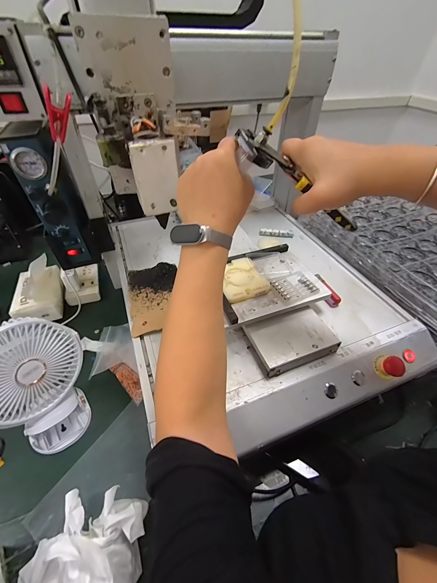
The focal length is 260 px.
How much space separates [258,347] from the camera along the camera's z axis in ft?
1.217

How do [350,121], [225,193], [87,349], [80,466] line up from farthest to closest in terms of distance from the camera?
1. [350,121]
2. [87,349]
3. [80,466]
4. [225,193]

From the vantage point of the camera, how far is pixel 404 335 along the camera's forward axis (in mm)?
411

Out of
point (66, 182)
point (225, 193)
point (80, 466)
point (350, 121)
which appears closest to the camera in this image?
point (225, 193)

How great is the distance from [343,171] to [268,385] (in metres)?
0.272

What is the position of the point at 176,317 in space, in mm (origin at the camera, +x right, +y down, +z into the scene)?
(-44, 27, 267)

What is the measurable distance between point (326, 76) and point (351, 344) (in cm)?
51.7

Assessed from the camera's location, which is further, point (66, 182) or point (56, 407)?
point (66, 182)

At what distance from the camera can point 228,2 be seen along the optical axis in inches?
25.60

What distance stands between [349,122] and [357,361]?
162.8 centimetres

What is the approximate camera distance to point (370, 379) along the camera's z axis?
37.8 cm

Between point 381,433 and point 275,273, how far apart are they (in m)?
0.333

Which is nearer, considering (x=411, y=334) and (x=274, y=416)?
(x=274, y=416)

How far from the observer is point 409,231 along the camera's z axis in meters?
0.590

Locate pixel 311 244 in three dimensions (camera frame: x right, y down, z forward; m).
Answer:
(0.218, -0.111, 0.599)

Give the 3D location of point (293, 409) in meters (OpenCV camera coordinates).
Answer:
(0.100, 0.157, 0.341)

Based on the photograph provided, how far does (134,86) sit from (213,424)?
42.4 cm

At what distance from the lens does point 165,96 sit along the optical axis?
1.168ft

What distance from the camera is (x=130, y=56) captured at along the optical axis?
317 mm

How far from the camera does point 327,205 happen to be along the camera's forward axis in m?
0.274

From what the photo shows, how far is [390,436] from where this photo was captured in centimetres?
44.2

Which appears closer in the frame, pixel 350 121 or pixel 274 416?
pixel 274 416

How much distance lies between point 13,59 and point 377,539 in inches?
25.19
